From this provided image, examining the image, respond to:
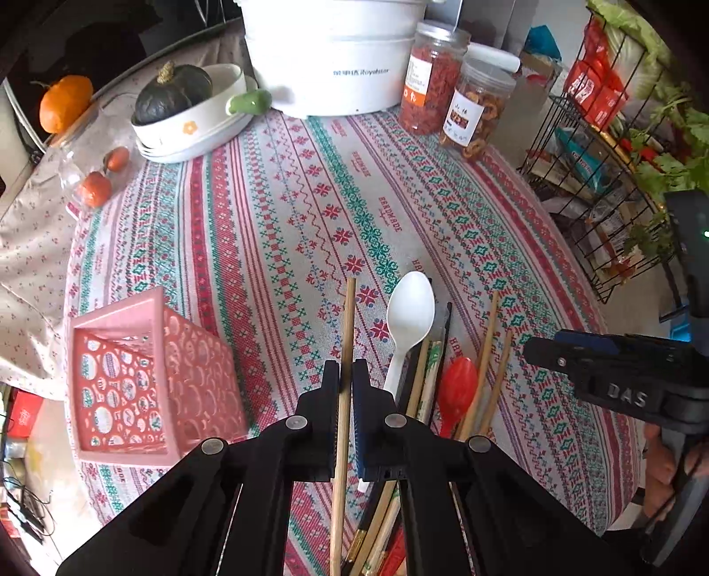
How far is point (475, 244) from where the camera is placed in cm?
23.0

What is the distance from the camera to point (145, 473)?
0.480 ft

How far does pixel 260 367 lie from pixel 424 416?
12.1 centimetres

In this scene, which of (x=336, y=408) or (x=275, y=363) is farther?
(x=275, y=363)

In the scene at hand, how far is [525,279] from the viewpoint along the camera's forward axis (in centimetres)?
21.9

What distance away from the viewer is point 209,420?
120 millimetres

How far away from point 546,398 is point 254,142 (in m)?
0.41

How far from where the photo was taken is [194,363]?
123 mm

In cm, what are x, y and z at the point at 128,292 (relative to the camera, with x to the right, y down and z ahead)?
(-21.1, -0.7, 20.1)

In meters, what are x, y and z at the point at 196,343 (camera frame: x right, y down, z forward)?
(-0.083, 0.025, 0.134)

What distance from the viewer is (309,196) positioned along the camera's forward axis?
245 millimetres

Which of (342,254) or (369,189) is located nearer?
(342,254)

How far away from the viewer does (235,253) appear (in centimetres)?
22.1

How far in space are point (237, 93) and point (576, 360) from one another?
0.38 meters

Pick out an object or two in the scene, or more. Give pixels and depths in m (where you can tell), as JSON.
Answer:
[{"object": "pink basket", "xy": [133, 377], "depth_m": 0.137}, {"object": "white cooker", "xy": [337, 58]}, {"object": "table", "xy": [284, 186], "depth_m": 0.249}]

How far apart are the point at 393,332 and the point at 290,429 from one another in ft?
0.44

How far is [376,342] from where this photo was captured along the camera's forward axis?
0.20m

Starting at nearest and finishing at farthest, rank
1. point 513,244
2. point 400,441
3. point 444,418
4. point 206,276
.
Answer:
1. point 400,441
2. point 444,418
3. point 206,276
4. point 513,244
